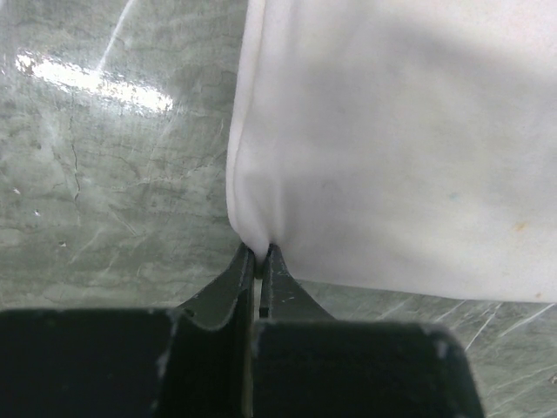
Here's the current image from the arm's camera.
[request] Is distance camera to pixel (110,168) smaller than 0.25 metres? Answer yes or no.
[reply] yes
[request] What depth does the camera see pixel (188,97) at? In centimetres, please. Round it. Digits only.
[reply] 12
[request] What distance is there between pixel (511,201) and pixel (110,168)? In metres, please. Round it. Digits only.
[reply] 0.16
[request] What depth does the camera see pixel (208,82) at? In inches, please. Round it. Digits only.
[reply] 4
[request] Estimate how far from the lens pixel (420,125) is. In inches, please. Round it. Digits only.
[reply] 5
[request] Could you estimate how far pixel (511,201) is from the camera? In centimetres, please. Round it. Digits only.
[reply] 14
